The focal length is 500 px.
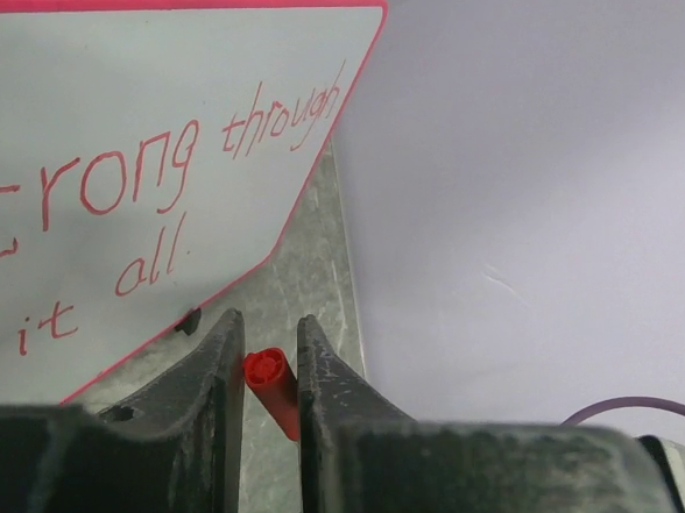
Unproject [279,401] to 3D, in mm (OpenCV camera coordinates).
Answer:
(-17, 39, 134)

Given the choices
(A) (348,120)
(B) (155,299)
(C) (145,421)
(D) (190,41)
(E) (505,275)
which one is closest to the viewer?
(C) (145,421)

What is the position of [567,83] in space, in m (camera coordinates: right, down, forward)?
(0.284, -0.220, 0.668)

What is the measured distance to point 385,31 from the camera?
0.827 m

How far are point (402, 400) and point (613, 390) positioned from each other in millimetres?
280

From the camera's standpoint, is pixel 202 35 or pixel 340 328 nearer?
pixel 202 35

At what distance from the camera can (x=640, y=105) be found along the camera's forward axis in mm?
622

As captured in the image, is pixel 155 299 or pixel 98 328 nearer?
pixel 98 328

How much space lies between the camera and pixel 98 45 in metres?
0.191

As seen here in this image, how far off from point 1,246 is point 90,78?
8.5 cm

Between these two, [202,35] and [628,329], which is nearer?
[202,35]

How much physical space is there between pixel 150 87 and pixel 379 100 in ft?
2.085

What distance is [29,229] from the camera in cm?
21.9

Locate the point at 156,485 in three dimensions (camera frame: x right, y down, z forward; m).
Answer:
(-0.019, 0.023, 0.049)

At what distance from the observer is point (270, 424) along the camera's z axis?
56.3 cm

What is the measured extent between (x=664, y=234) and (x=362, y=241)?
400 mm

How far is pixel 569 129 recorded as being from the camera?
66.3 centimetres

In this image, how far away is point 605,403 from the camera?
0.620m

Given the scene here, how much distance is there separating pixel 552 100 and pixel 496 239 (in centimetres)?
19.0

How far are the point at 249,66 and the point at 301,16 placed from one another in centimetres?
4.8

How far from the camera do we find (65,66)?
184 mm

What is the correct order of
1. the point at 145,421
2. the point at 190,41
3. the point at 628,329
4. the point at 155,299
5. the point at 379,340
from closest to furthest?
the point at 145,421
the point at 190,41
the point at 155,299
the point at 628,329
the point at 379,340

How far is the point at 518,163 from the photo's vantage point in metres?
0.696
